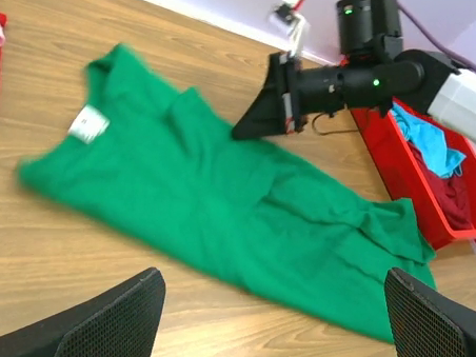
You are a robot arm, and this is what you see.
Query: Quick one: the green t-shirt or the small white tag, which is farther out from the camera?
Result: The green t-shirt
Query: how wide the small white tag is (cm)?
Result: 2.8 cm
